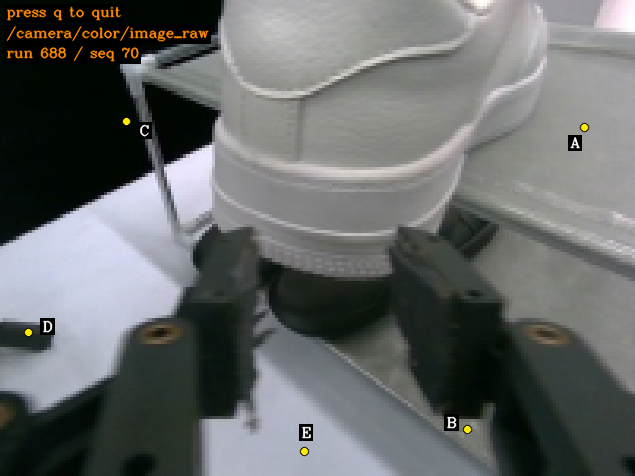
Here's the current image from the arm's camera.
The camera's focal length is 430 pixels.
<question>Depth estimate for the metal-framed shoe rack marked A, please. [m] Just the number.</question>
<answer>0.246</answer>
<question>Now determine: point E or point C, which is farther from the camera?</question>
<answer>point C</answer>
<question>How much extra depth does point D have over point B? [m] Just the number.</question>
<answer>0.045</answer>
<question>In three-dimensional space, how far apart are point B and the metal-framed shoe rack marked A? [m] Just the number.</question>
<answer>0.203</answer>
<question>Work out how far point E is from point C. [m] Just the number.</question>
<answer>1.198</answer>
